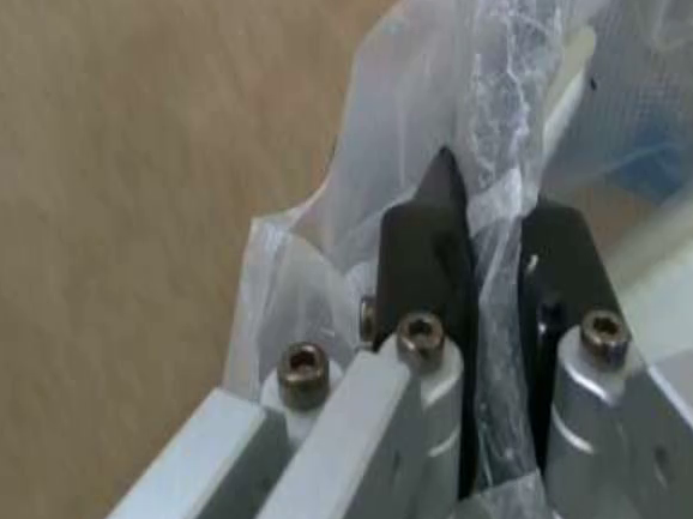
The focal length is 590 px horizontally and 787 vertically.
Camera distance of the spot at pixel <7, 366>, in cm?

38.5 centimetres

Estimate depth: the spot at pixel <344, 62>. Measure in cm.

54.9 centimetres

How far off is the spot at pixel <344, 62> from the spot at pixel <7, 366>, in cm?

32.4 centimetres

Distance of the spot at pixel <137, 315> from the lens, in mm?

421 millimetres

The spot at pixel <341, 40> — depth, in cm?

55.5 centimetres

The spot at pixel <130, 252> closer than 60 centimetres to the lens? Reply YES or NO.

YES

